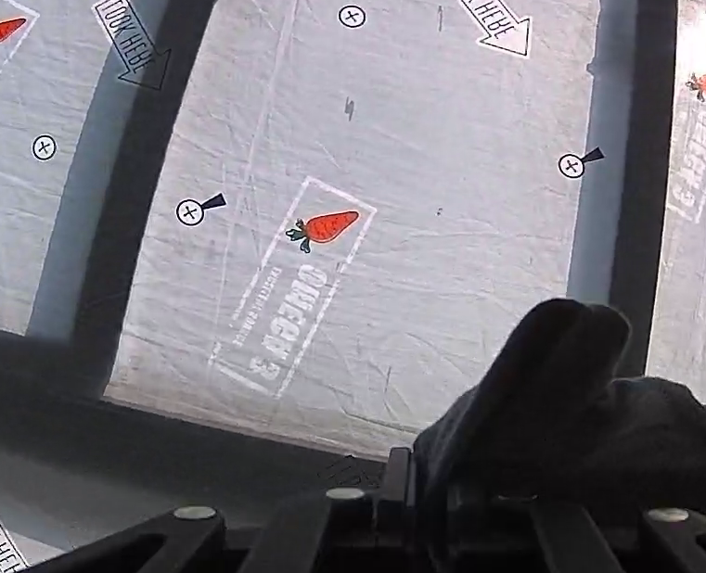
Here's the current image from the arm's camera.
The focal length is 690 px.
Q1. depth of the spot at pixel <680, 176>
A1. 72.0 centimetres

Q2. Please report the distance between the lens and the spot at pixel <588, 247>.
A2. 71.4 centimetres

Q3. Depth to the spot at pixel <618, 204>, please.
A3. 71.7 centimetres

